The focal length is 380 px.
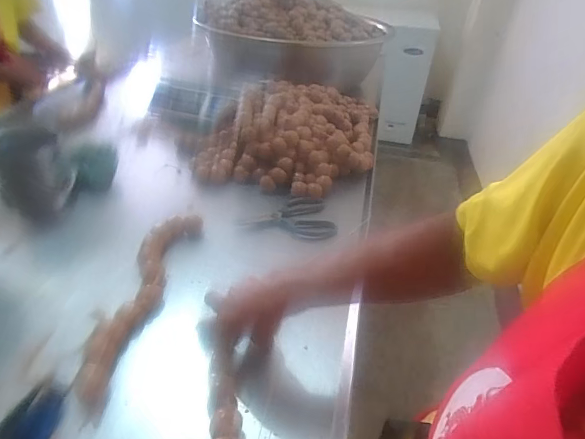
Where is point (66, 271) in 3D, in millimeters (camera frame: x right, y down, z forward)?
(-393, 90, 663)

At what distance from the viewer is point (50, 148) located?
29.89 inches

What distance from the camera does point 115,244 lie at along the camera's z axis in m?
0.732

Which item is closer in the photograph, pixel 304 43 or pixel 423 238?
pixel 423 238

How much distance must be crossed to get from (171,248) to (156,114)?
0.572 m

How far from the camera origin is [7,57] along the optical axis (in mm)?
1055

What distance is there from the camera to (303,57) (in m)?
1.210

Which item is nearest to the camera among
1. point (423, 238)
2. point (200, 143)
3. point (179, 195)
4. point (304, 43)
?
point (423, 238)

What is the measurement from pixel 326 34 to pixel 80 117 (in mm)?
825

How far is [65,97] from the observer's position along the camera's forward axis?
1193 millimetres

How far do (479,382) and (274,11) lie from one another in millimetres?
1217

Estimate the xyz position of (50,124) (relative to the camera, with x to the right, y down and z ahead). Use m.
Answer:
(-0.746, -0.295, 1.176)

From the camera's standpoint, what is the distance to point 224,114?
921 mm

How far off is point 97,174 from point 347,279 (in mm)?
633

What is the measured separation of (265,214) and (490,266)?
0.495 metres

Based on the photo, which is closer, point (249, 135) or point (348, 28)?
point (249, 135)

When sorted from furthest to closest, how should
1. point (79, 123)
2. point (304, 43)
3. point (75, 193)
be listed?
1. point (79, 123)
2. point (304, 43)
3. point (75, 193)

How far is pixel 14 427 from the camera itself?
1.330 ft

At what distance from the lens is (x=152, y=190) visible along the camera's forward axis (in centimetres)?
82.9

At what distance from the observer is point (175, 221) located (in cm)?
68.5

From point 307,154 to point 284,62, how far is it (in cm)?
52.8

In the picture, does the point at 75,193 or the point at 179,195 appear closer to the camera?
the point at 75,193

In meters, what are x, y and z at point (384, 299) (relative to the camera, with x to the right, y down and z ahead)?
(0.100, 0.087, 0.415)
